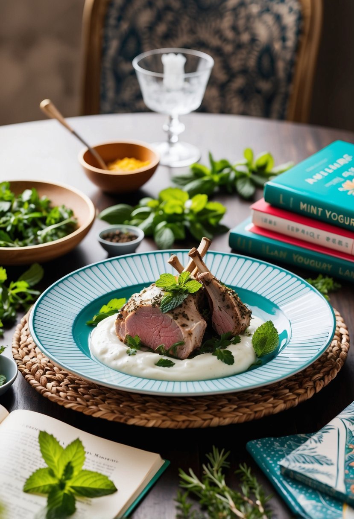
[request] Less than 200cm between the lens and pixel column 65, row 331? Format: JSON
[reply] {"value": true}
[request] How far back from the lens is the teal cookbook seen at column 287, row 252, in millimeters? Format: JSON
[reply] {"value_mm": 1048}
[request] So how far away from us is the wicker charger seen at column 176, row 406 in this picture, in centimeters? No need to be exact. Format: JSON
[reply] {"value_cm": 81}
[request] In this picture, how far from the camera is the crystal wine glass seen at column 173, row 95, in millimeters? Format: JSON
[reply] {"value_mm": 1287}
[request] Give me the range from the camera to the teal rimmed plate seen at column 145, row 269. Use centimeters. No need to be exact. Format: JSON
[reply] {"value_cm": 97}
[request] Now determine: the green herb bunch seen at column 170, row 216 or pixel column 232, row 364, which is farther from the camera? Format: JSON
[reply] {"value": "green herb bunch seen at column 170, row 216"}
